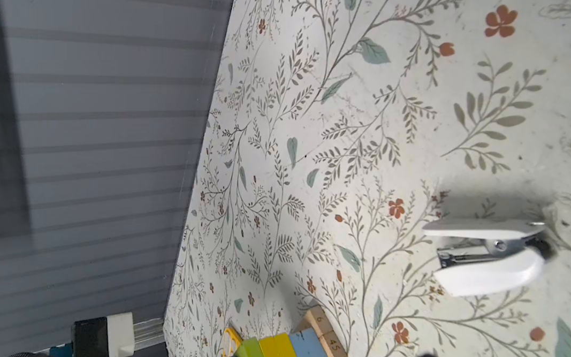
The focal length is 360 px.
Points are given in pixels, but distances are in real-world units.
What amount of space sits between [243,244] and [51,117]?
321mm

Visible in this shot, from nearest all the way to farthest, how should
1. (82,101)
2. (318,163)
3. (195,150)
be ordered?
(318,163), (82,101), (195,150)

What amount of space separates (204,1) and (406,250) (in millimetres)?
396

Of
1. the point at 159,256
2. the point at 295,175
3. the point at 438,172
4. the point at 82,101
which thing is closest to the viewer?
the point at 438,172

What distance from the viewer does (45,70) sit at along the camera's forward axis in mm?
425

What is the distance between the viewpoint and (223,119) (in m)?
0.519

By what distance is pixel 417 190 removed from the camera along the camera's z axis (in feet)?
0.885

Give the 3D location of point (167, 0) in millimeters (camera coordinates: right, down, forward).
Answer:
(-157, -221, 451)

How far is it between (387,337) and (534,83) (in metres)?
0.199

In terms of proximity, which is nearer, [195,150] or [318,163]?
[318,163]

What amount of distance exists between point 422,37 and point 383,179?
9.8cm

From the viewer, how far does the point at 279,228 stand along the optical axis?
0.422m

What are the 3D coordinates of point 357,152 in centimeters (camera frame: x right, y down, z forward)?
(5.7, -2.1, 31.3)

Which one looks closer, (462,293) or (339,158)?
(462,293)

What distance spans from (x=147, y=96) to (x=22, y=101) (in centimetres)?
16.8

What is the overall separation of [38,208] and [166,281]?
40.0cm

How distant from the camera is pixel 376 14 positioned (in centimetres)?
28.2

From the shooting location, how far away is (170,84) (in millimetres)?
534

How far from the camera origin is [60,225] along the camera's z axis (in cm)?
59.9

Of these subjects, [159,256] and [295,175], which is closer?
[295,175]

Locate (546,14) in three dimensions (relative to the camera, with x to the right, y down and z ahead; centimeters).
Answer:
(12.9, -7.8, 20.0)

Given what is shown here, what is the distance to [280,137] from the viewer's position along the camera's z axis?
1.327 feet

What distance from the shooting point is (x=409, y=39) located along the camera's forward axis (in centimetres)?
26.2
